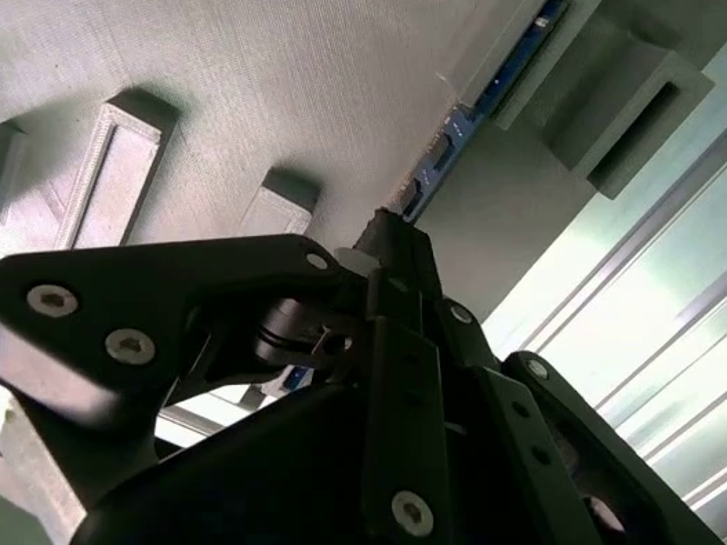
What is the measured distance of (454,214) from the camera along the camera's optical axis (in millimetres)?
173

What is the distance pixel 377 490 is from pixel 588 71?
131mm

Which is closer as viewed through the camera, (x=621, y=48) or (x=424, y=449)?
(x=424, y=449)

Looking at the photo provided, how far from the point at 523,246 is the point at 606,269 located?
0.035 m

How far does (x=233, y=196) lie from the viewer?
6.71 inches

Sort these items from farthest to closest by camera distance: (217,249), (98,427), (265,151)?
(265,151), (217,249), (98,427)

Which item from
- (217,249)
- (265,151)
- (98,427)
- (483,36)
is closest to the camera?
(98,427)

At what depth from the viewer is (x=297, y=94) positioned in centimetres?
15.5

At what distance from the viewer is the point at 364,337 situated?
10.3cm

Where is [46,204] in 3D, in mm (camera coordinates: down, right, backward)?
(-22, -102, -173)

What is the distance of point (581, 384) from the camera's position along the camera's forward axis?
0.707ft

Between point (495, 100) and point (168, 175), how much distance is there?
3.89 inches

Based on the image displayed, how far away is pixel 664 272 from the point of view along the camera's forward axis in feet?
0.624

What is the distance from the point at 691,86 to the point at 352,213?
0.095m

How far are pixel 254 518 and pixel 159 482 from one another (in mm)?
12

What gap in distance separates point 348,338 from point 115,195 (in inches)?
3.70

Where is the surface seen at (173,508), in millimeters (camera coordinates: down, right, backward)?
(27, -22, -61)

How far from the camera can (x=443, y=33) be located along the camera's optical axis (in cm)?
14.7

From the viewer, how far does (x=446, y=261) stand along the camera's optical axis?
18.1 cm

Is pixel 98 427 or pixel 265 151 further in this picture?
pixel 265 151

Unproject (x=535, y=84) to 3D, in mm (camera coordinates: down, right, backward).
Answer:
(-44, 40, -130)

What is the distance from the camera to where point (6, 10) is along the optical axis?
0.145m

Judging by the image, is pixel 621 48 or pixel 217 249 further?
pixel 621 48
